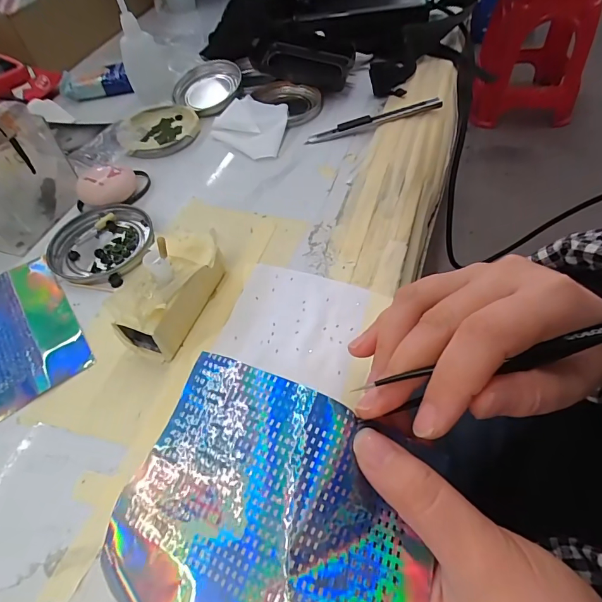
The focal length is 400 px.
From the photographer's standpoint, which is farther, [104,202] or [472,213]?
[472,213]

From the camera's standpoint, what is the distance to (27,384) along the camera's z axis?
0.809 ft

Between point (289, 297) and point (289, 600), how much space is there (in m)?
0.17

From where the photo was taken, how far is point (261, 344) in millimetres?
250

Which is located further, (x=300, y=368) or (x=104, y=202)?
(x=104, y=202)

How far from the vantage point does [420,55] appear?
43.8cm

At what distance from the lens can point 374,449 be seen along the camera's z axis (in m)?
0.15

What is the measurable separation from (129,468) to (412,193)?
27.5 centimetres

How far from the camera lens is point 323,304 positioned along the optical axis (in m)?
0.26

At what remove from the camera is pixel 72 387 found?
0.802ft

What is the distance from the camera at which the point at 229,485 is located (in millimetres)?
153

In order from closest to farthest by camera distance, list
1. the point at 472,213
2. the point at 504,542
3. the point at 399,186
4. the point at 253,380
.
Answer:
the point at 504,542
the point at 253,380
the point at 399,186
the point at 472,213

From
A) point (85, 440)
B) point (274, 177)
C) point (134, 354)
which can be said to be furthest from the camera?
point (274, 177)

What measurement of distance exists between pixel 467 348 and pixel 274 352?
12.9 cm

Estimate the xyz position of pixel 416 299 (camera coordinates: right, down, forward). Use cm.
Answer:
(5.1, -0.1, 17.5)

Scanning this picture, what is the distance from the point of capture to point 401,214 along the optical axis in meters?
0.31

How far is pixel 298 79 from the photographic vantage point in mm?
421

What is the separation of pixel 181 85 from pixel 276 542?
18.52 inches

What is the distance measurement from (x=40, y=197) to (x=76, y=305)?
0.378 ft

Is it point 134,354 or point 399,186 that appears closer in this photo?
point 134,354

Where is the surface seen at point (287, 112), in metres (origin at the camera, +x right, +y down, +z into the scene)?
(-0.014, -0.190, 0.402)

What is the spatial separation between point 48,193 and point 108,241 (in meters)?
0.07

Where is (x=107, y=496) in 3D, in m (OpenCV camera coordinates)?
(-0.100, 0.101, 0.205)
